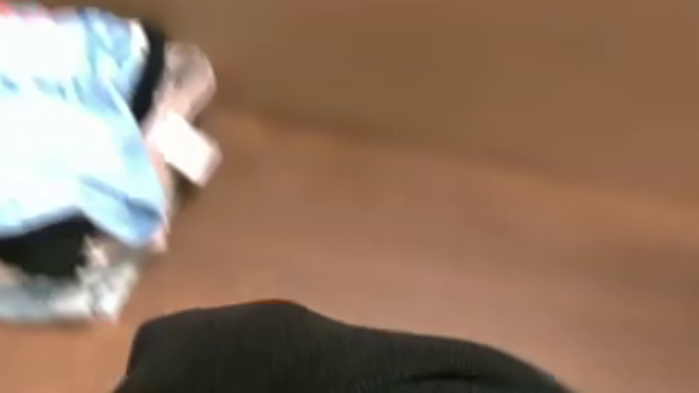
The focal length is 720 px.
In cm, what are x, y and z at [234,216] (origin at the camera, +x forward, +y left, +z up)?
(71.1, 11.5, -1.9)

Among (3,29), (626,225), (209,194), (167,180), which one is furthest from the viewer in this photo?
(626,225)

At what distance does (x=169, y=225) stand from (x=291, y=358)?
24.35 inches

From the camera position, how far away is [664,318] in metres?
0.75

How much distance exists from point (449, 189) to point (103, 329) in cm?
37.7

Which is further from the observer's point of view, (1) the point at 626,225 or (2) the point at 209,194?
(1) the point at 626,225

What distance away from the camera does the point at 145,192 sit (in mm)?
579

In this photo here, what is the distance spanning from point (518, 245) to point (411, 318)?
0.483ft

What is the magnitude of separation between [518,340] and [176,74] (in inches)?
16.06

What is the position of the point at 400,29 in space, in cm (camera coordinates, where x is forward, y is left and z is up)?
(63.5, -4.4, 14.7)

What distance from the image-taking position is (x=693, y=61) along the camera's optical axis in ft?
2.08

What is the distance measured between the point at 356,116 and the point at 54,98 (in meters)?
0.31

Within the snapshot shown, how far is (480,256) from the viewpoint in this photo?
29.21 inches

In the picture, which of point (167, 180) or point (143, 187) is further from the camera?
point (167, 180)

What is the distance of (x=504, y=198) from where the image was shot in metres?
0.79

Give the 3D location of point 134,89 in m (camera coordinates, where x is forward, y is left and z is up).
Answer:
(0.600, 0.185, 0.091)

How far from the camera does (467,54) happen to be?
653 mm

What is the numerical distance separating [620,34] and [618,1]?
3.9 centimetres

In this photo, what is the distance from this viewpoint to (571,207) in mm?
798

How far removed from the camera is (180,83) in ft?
2.26

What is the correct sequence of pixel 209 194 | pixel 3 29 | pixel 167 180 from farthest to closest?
pixel 209 194
pixel 167 180
pixel 3 29

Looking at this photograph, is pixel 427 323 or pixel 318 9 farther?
pixel 427 323

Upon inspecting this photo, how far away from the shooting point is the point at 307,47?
66.7 centimetres
